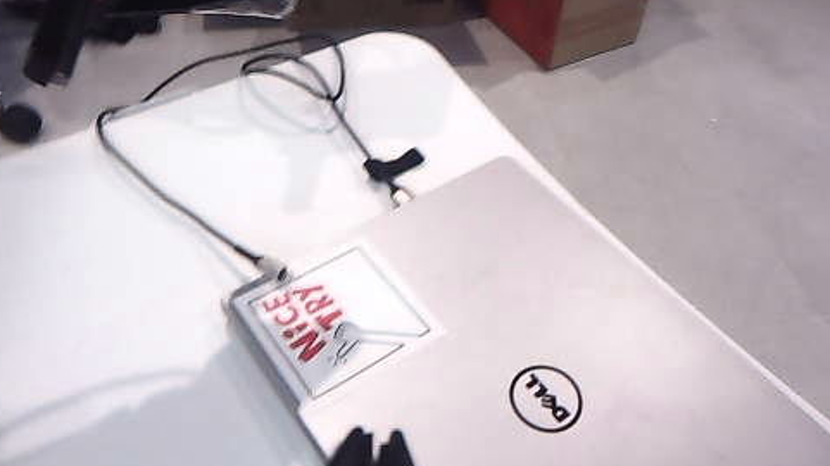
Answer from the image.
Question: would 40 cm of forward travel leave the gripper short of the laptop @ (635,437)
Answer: No.

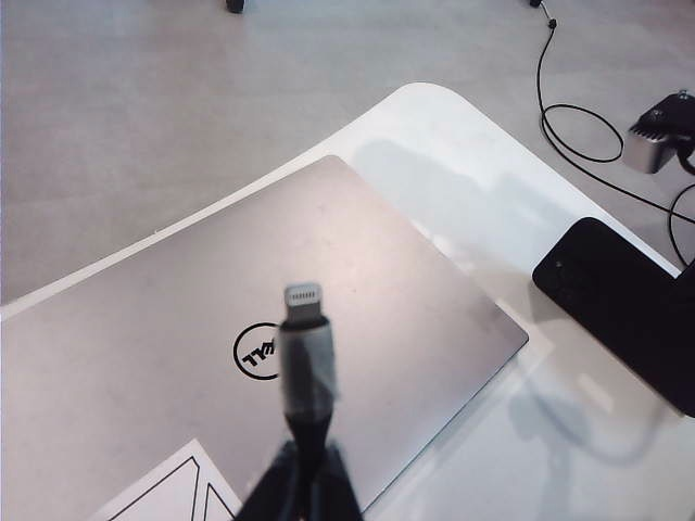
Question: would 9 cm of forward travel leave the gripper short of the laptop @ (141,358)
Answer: Yes.

